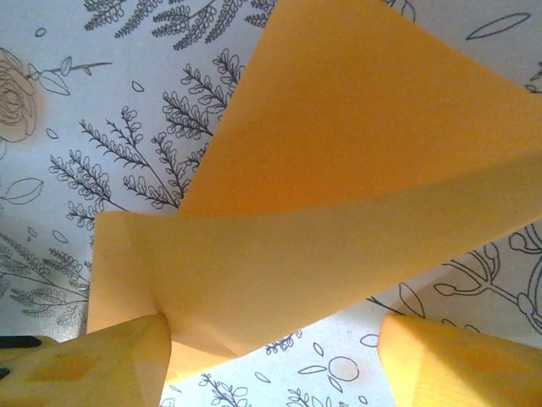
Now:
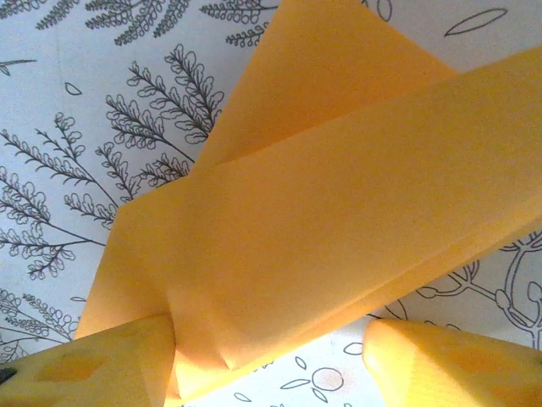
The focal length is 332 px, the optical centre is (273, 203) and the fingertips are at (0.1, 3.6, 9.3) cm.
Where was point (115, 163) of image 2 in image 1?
[166, 150]
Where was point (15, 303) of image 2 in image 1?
[77, 269]
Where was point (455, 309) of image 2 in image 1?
[474, 310]
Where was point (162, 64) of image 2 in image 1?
[210, 65]
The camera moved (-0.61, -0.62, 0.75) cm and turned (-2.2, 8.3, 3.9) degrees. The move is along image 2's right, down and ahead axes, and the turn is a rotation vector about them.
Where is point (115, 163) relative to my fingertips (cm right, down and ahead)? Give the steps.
In image 1: (166, 150)
Lens distortion: small
Corrected for the turn = (166, 150) rotated by (2.2, -8.3, -3.9) degrees = (105, 143)
Parallax in y = 143 - 163 = -20 px
Pixels from centre = 143 - 203 = -60 px
Depth = (focal length * move down - pixels from centre * move ahead) / parallax = (332 * (-0.62) - (-60) * 0.75) / (-20) = (-205.84 - (-45)) / (-20) = -160.84 / (-20) = 8.0 cm
Right of the camera = (x - centre x) * depth / focal length = (115 - 273) * 8.0 / 332 = -3.8 cm
Down from the camera = (y - centre y) * depth / focal length = (163 - 203) * 8.0 / 332 = -1.0 cm
From the fingertips = (right, down, depth) - fingertips = (-3.8, -1.0, 8.0) - (0.1, 3.6, 9.3) = (-3.9, -4.6, -1.3) cm
Would closing now pinch that exact spot? no
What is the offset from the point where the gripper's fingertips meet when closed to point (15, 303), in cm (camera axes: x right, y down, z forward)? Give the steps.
In image 1: (77, 269)
Lens distortion: small
Corrected for the turn = (77, 269) rotated by (2.2, -8.3, -3.9) degrees = (13, 278)
Parallax in y = 278 - 303 = -25 px
Pixels from centre = 278 - 203 = 75 px
Depth = (focal length * move down - pixels from centre * move ahead) / parallax = (332 * (-0.62) - 75 * 0.75) / (-25) = (-205.84 - 56.25) / (-25) = -262.09 / (-25) = 10.5 cm
Right of the camera = (x - centre x) * depth / focal length = (15 - 273) * 10.5 / 332 = -8.2 cm
Down from the camera = (y - centre y) * depth / focal length = (303 - 203) * 10.5 / 332 = 3.2 cm
From the fingertips = (right, down, depth) - fingertips = (-8.2, 3.2, 10.5) - (0.1, 3.6, 9.3) = (-8.3, -0.4, 1.2) cm
Would closing now pinch that exact spot? no
